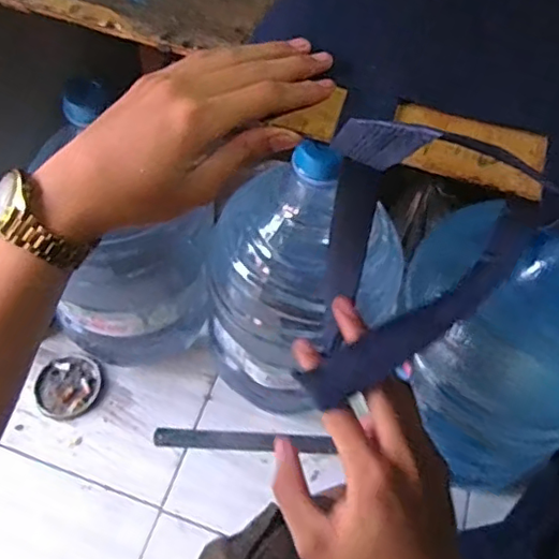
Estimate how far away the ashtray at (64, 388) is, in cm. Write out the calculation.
Edges: (32, 387), (104, 387)
True size ≈ 10.7 cm
Apparent size = 104 − 32 = 72 px
Focal length ≈ 610 px
Distance from the camera = focal length × true size ÷ apparent size = 610 × 10.7 ÷ 72 = 90.7 cm
